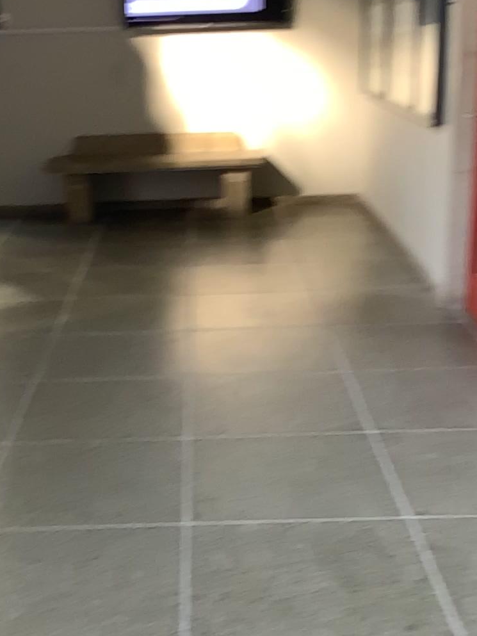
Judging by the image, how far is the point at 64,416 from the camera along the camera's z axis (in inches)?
156

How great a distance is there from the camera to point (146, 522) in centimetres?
315

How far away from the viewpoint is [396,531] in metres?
3.06

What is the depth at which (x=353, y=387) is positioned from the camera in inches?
167

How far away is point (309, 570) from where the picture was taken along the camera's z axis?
2.86 m

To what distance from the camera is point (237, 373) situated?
4.40 metres

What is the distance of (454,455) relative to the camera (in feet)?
11.8

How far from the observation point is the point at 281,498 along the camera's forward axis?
3.29 metres

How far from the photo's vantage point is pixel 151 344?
4768 mm
